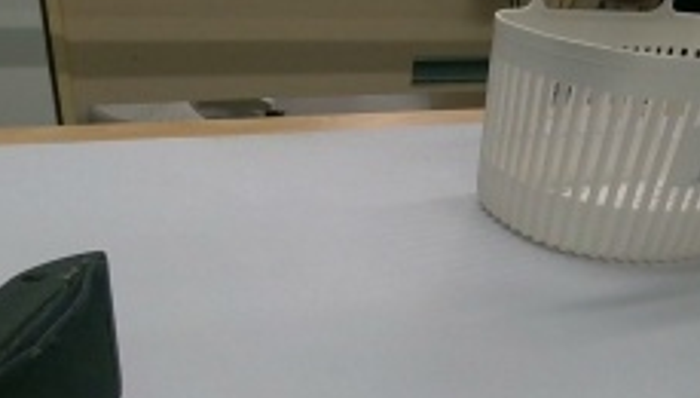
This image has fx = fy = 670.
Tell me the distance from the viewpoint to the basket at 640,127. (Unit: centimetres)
28.9 centimetres
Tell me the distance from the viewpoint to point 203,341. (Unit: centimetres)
24.6 centimetres
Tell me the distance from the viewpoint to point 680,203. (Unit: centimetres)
30.4 centimetres
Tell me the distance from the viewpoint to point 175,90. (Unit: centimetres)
146.3 centimetres
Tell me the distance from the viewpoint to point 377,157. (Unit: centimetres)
42.9 centimetres
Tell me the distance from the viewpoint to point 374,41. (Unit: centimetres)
157.3 centimetres
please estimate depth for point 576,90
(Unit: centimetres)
29.5 centimetres
